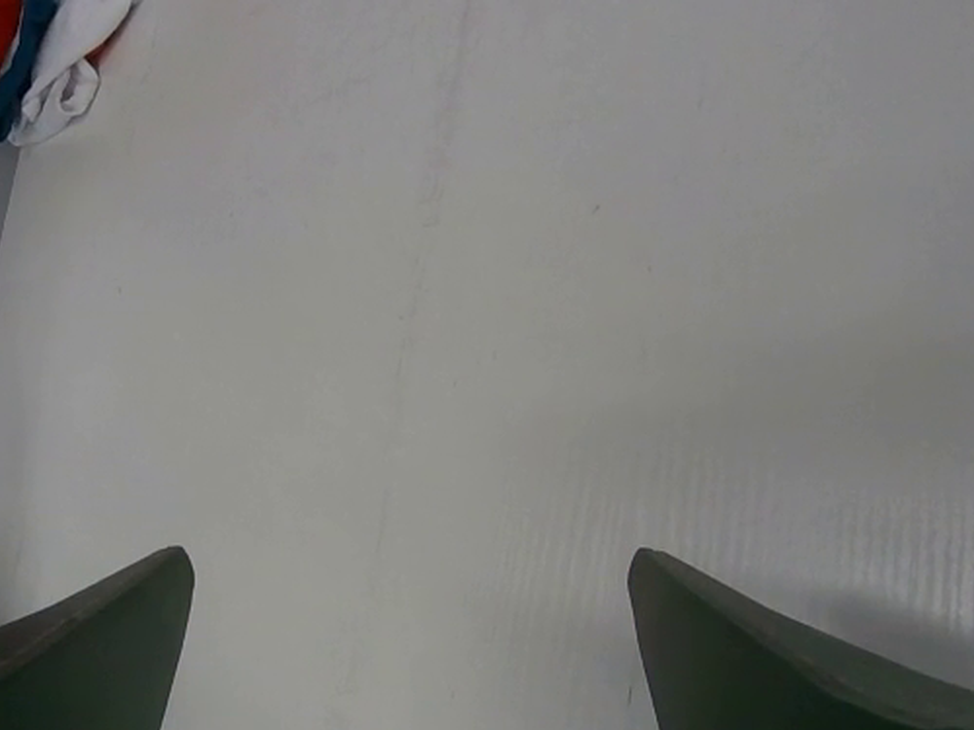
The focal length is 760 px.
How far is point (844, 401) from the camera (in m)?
0.21
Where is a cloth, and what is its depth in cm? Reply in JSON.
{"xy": [61, 96], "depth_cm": 65.4}
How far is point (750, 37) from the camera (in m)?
0.25
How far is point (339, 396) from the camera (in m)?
0.36
